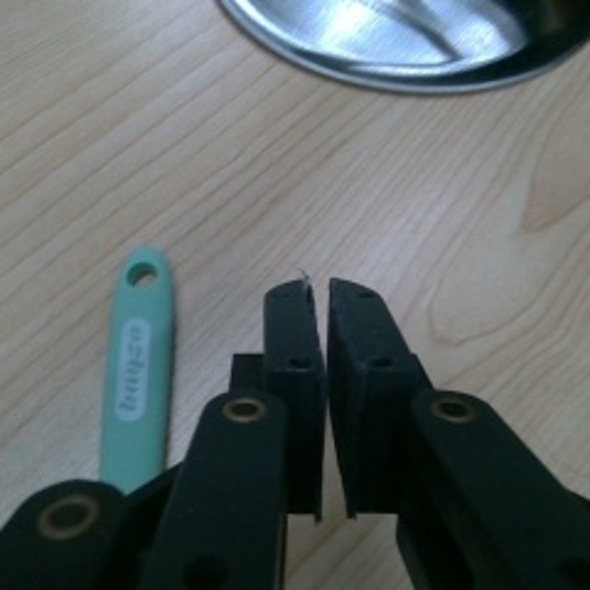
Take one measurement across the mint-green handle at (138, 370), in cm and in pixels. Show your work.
Actual size ≈ 1.6 cm
Edge pixels: (105, 368), (171, 373)
Apparent size = sqrt((171 - 105)^2 + (373 - 368)^2) = 66 px
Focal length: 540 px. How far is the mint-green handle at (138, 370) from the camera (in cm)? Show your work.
Distance from the camera = focal length * actual size / apparent size = 540 * 1.6 / 66 = 13.1 cm
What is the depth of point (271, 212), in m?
0.148
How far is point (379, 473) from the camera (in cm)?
7.8
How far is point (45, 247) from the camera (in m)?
0.144
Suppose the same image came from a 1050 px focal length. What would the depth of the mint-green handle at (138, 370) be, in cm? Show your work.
Distance from the camera = focal length * actual size / apparent size = 1050 * 1.6 / 66 = 25.5 cm
